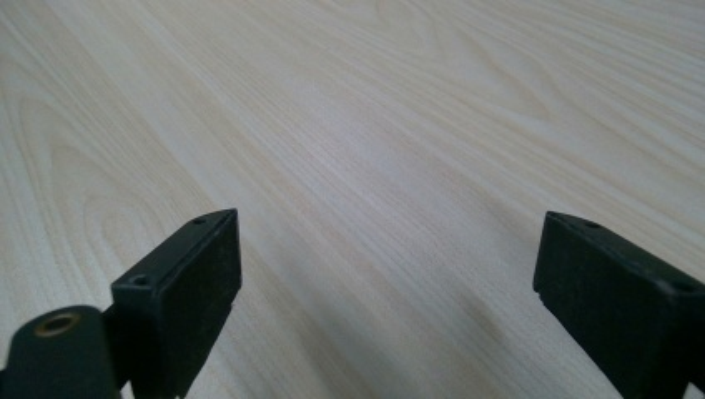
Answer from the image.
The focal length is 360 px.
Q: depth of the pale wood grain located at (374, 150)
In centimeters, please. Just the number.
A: 15.3
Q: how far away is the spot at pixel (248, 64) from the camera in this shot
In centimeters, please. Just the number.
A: 18.2
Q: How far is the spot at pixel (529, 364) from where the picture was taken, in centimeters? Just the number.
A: 11.2
